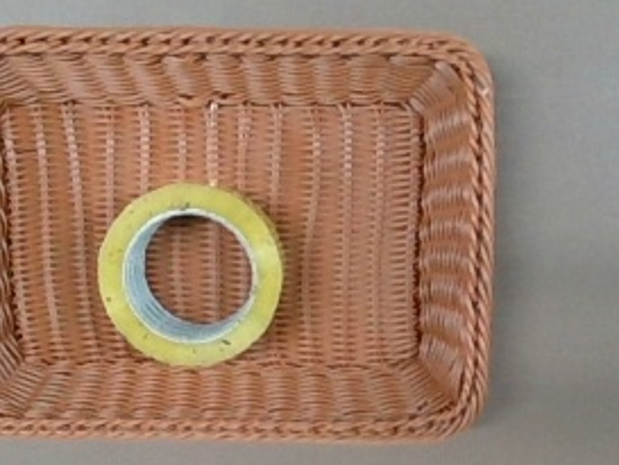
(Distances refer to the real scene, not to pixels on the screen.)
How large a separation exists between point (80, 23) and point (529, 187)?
0.31 metres

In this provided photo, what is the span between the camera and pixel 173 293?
0.59 metres

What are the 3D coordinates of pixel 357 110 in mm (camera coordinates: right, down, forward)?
(31, -78, 580)

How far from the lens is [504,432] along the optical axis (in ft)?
1.96

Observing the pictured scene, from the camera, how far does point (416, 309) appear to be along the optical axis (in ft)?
1.92

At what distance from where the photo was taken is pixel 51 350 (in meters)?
0.60

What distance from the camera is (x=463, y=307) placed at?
0.53 meters

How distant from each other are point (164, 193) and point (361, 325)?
6.21 inches

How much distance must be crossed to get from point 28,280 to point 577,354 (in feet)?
1.23

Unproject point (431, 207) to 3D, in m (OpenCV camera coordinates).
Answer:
(0.079, -0.015, 0.572)

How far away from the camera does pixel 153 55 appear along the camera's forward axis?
0.53 meters

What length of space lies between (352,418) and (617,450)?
19.9cm

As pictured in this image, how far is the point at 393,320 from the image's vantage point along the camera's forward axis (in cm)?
58.9

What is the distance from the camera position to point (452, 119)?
54.9 cm

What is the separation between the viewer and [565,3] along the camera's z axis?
1.898 ft

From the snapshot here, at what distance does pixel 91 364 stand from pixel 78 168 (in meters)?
0.13

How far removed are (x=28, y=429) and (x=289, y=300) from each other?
18.5cm

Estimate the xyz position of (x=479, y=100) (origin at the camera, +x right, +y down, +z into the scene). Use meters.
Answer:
(0.100, -0.076, 0.521)
